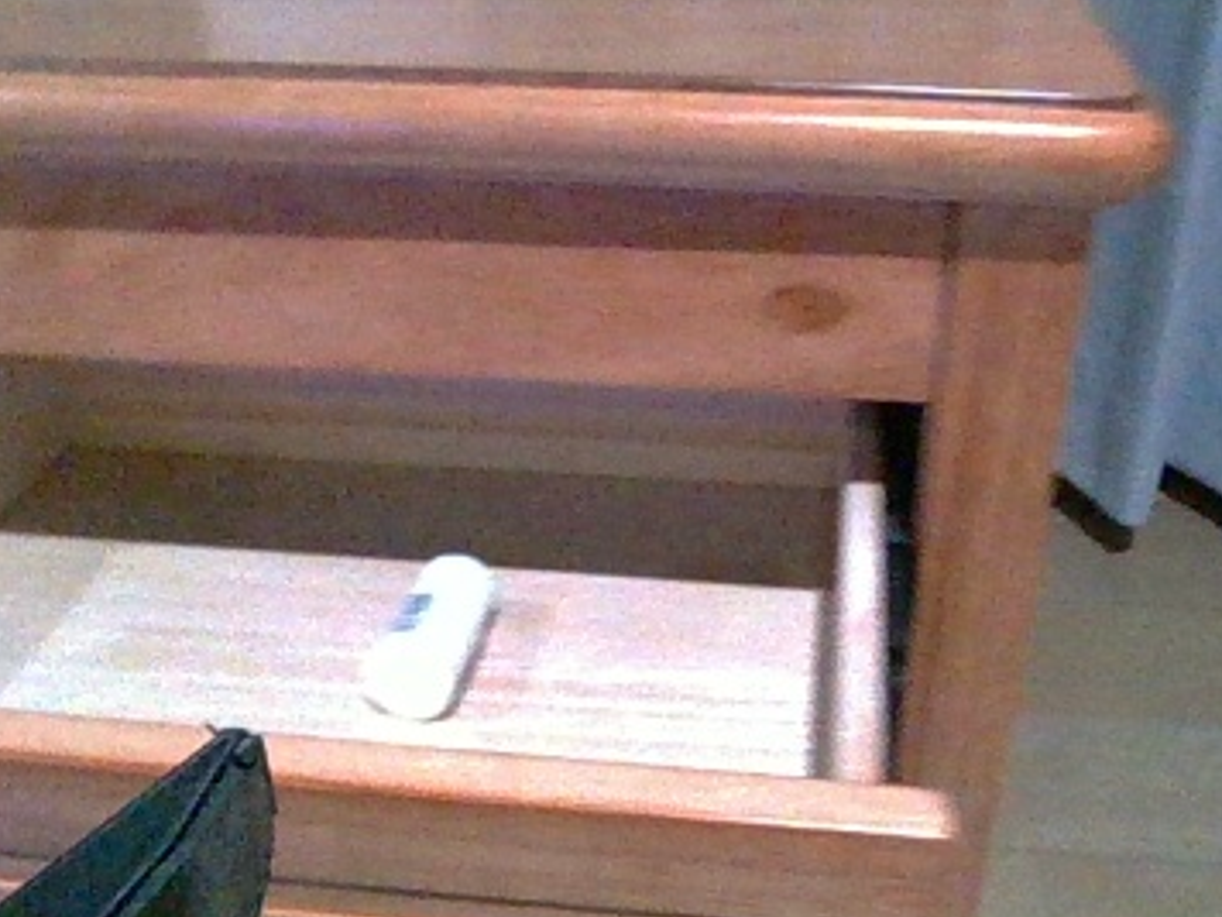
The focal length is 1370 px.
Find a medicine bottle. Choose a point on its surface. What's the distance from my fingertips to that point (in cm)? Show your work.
Where the fingertips would meet: pixel (815, 783), depth: about 10.0 cm
Medicine bottle: pixel (427, 633), depth: about 46.0 cm
Forward = object depth - fingertip depth = 46.0 - 10.0 = 36.0 cm
Right of the fingertips: about -10.2 cm
Down from the fingertips: about 3.0 cm
Total distance = sqrt(forward^2 + right^2 + down^2) = sqrt(36.0^2 + (-10.2)^2 + 3.0^2) = 37.5 cm
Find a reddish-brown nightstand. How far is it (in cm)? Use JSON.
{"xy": [437, 118], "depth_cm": 35.7}
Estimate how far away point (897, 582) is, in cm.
44.2
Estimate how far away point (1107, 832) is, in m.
0.807
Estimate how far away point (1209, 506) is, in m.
1.110
